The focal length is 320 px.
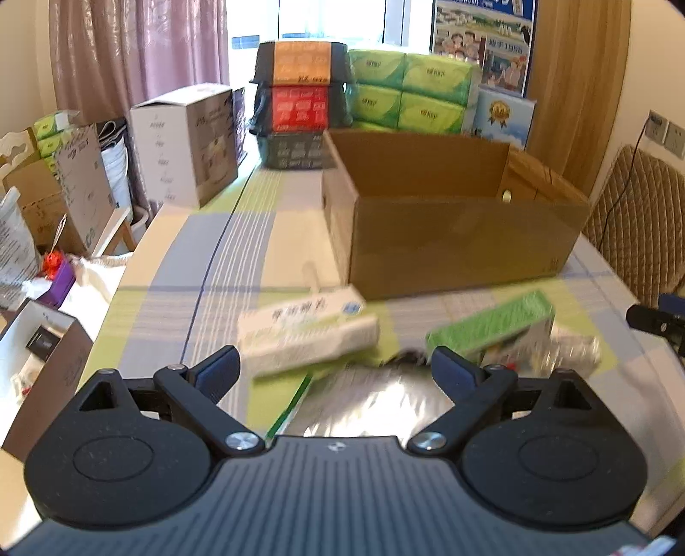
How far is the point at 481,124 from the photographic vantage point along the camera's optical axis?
1.783ft

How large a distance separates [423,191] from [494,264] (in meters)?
0.191

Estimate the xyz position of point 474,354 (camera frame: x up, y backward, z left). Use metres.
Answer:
(-0.059, -0.235, -0.105)

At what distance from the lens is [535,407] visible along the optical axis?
6.9 centimetres

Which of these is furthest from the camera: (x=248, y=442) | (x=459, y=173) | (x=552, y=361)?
(x=459, y=173)

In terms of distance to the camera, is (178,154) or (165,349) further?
(178,154)

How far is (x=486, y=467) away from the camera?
0.049m

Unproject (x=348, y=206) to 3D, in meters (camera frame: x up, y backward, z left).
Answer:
(0.068, -0.285, -0.004)

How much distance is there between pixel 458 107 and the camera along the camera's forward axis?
1.617 feet

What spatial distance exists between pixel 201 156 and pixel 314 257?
9.93 inches

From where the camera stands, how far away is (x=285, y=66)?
17.91 inches

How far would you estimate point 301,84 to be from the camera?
480mm

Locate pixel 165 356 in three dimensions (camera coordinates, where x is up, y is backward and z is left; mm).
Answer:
(-76, -278, 179)

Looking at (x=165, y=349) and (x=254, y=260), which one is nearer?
(x=165, y=349)

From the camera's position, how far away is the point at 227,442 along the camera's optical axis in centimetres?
6.0

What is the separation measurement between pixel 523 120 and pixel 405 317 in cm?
50.3

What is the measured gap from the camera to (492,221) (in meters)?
0.290

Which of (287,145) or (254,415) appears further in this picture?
(287,145)

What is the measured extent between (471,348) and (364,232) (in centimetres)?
13.2

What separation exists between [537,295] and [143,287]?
42.9 cm

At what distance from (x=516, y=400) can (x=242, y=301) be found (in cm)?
31.1

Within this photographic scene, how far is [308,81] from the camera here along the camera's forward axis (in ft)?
1.555

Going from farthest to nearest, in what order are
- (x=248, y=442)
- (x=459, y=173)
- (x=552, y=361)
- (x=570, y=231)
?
(x=459, y=173), (x=570, y=231), (x=552, y=361), (x=248, y=442)
